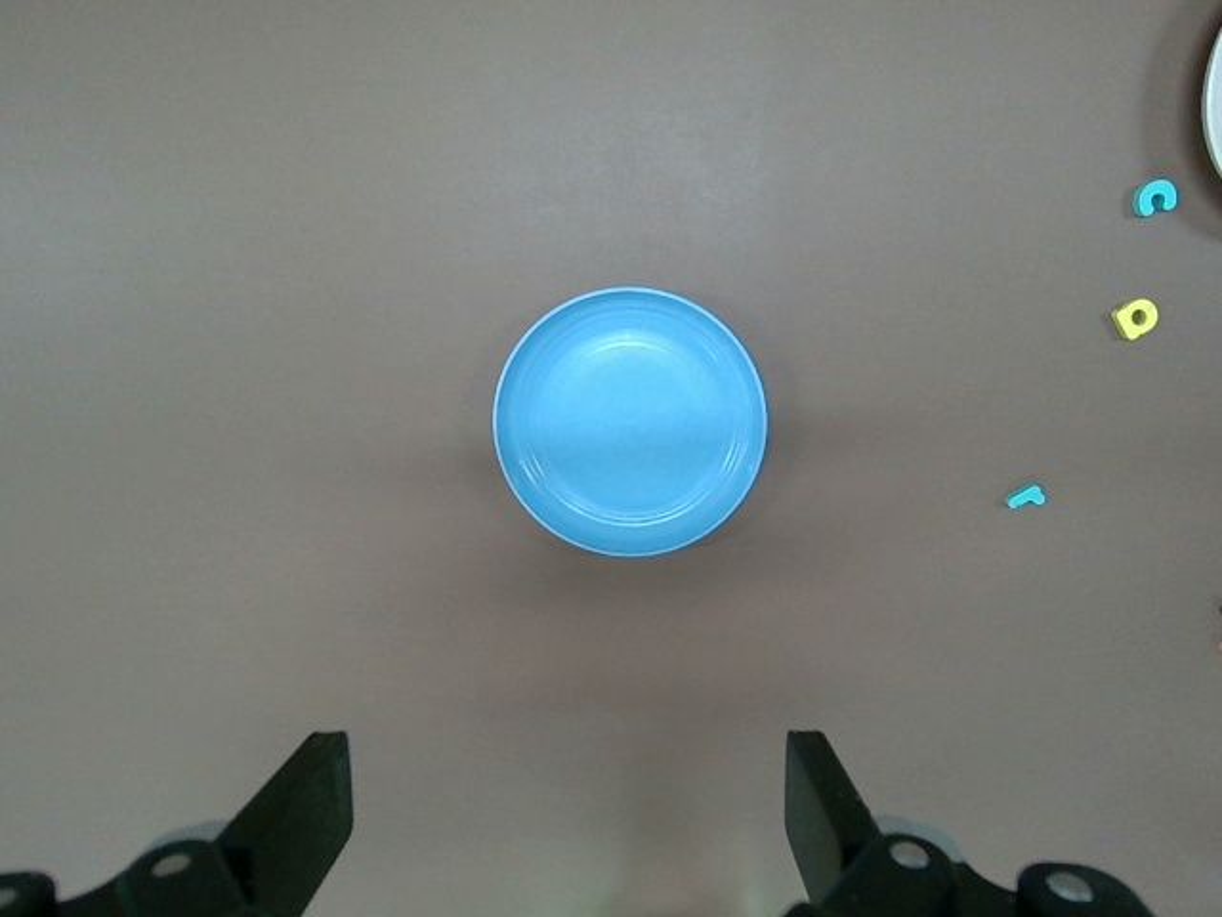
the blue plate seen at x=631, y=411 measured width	7.8 in
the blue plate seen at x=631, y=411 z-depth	21.6 in
